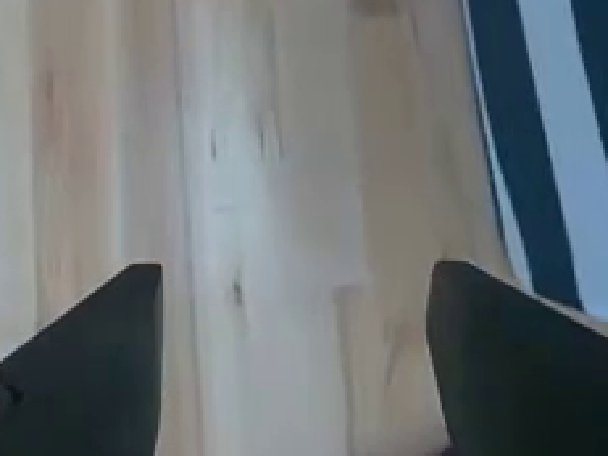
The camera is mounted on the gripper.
**Report the depth value at the surface at (296, 112).
[1] 87 centimetres
[2] 47 centimetres**
2

**What's the depth to the surface at (451, 40)?
[1] 27 centimetres
[2] 50 centimetres
[3] 92 centimetres
[4] 168 centimetres**
2

**What's the additional depth of the surface at (396, 217) compared with the surface at (469, 285)?
[1] 5 centimetres
[2] 10 centimetres
[3] 20 centimetres
[4] 38 centimetres**
4

**Can you measure the surface at (396, 217) to the surface at (451, 40)?
[1] 21 centimetres
[2] 11 centimetres
[3] 6 centimetres
[4] 3 centimetres**
2

**Which is closest to the camera between the surface at (477, 196) and the surface at (1, 151)?
[1] the surface at (1, 151)
[2] the surface at (477, 196)**
1

**For this image, determine the depth of the surface at (322, 127).
[1] 81 centimetres
[2] 47 centimetres**
2

**Distance of the surface at (1, 151) relative to the surface at (322, 127)?
[1] 17 centimetres
[2] 8 centimetres**
1

